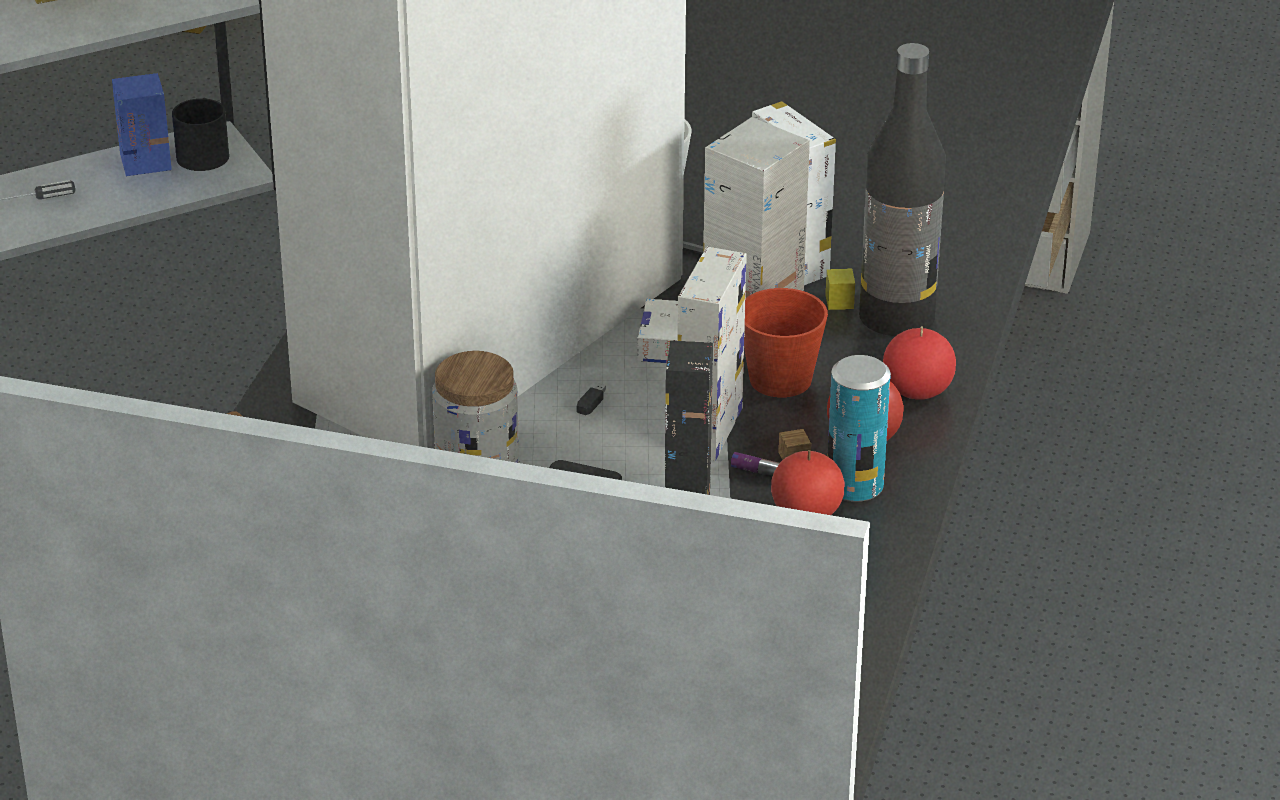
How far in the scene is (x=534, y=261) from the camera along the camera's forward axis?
2.89m

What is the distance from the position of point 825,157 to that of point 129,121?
6.085 ft

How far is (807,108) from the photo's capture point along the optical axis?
340.2 centimetres

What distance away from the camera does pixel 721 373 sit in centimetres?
282.1

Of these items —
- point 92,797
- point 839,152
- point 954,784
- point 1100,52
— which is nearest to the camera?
point 92,797

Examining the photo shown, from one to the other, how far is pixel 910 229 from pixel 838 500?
333 millimetres

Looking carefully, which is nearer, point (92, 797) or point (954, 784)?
point (92, 797)

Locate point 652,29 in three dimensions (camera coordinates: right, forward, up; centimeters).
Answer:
(1.2, 290.6, 35.2)

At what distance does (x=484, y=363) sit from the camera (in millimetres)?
2801

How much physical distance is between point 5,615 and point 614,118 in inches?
30.77

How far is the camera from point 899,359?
2912 mm

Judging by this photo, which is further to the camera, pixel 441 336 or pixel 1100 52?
pixel 1100 52

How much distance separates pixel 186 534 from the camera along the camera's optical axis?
239.2cm

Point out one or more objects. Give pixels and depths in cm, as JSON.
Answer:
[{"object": "box", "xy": [759, 202], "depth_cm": 294.4}, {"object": "battery", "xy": [753, 464], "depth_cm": 284.2}]

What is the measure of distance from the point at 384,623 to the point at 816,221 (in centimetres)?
85.7

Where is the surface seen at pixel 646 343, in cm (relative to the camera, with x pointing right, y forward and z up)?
(0.6, 298.4, 5.5)

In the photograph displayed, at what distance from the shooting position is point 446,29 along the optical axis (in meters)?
2.64

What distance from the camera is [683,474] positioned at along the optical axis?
107.95 inches
